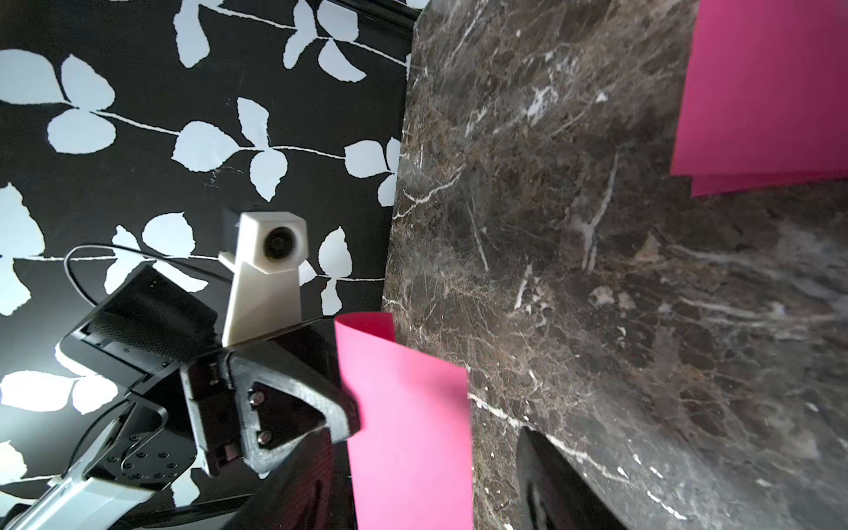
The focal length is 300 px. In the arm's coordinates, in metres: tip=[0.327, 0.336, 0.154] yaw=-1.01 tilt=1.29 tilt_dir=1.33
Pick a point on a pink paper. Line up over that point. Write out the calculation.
Pink paper: at (764, 115)
Spot straight below the gripper: (458, 439)
Error right in the picture ≈ 0.059 m
Error up in the picture ≈ 0.119 m
Picture right, in the arm's axes = (cos(yaw), sin(yaw)) = (cos(-1.01), sin(-1.01)) = (0.532, -0.847)
Picture up, in the arm's axes = (-sin(yaw), cos(yaw)) = (0.847, 0.532)
Move = error right × picture right + error up × picture up = 0.059 × (0.532, -0.847) + 0.119 × (0.847, 0.532) = (0.132, 0.013) m
New position = tip + move = (0.327, 0.336) + (0.132, 0.013) = (0.459, 0.349) m
Length of the move = √(0.132² + 0.013²) = 0.133 m
Lined up before moving (within 0.02 m)? 0.133 ≥ 0.02, so no
